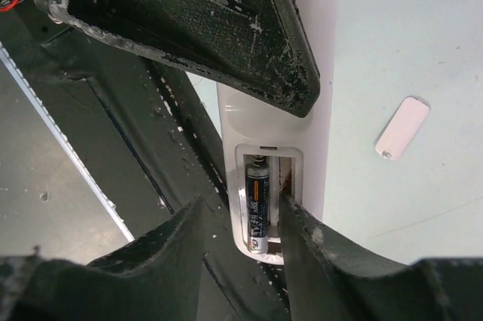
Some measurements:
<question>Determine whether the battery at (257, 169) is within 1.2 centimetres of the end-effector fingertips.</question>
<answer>No</answer>
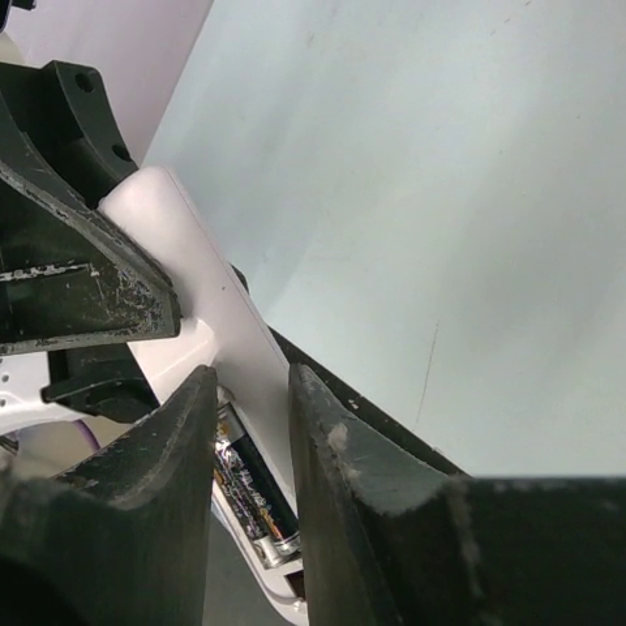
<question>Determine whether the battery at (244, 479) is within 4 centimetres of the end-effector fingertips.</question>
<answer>Yes</answer>
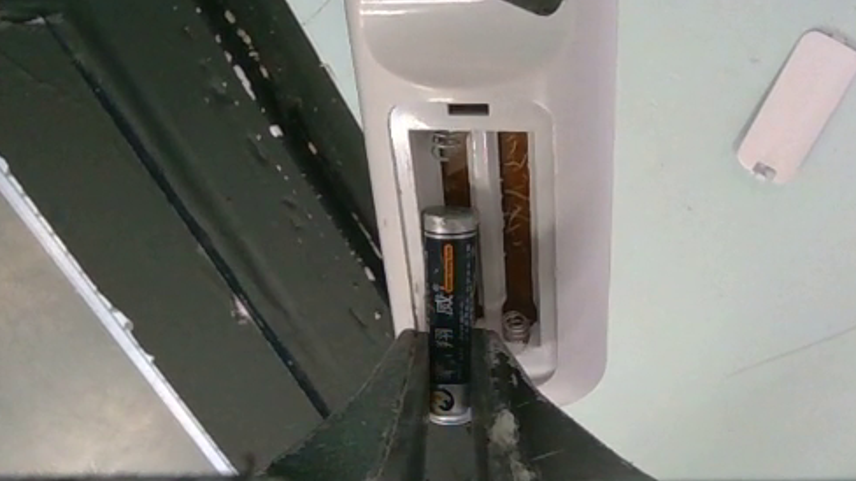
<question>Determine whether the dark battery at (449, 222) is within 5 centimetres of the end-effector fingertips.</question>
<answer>Yes</answer>
